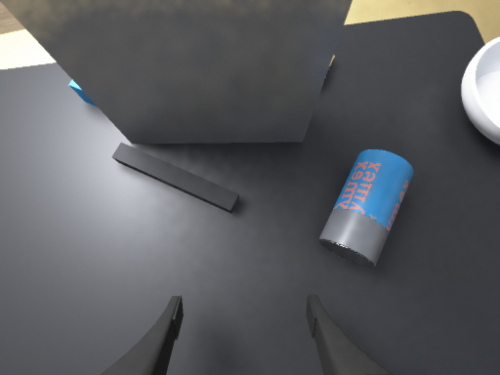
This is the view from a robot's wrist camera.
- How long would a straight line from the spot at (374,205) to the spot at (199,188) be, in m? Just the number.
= 0.103
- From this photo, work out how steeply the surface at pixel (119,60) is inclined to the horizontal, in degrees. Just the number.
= 90
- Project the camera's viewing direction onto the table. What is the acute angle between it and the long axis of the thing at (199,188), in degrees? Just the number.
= 62
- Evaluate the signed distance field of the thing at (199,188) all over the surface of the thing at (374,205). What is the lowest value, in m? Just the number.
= 0.055
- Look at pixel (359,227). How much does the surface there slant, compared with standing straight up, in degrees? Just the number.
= 82
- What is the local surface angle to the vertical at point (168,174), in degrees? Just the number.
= 90
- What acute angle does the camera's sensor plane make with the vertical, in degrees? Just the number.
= 73
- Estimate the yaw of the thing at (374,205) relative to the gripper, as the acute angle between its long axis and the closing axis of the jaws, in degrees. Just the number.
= 61
